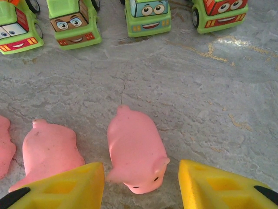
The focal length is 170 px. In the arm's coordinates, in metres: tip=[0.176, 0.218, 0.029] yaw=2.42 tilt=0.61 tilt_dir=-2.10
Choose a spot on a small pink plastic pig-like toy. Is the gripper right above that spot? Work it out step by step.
Small pink plastic pig-like toy: at (134, 152)
Where the gripper would land: (141, 168)
Offset right in the picture: about -0.002 m
Offset up in the picture: about 0.009 m
Picture right, in the arm's axes = (cos(yaw), sin(yaw)) = (cos(2.42), sin(2.42)) = (-0.751, 0.661)
Picture up, in the arm's axes = (-sin(yaw), cos(yaw)) = (-0.661, -0.751)
Move = offset right * picture right + offset up * picture up = -0.002 * (-0.751, 0.661) + 0.009 * (-0.661, -0.751) = (-0.004, -0.008) m
New position = tip + move = (0.176, 0.218) + (-0.004, -0.008) = (0.172, 0.210) m
Distance to move = sqrt((-0.004)^2 + (-0.008)^2) = 0.009 m
Lined up (within 0.02 m)? 0.009 < 0.02, so yes
